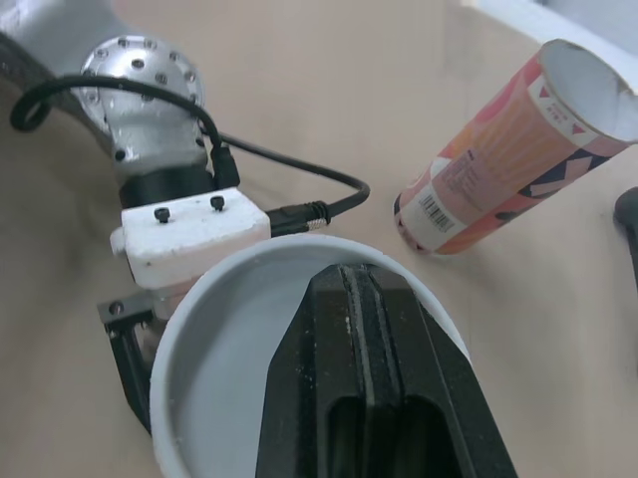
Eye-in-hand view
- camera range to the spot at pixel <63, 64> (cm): 17
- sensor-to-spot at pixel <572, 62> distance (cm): 21
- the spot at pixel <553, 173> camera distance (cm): 21
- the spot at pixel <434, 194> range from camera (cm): 27
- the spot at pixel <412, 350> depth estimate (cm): 6
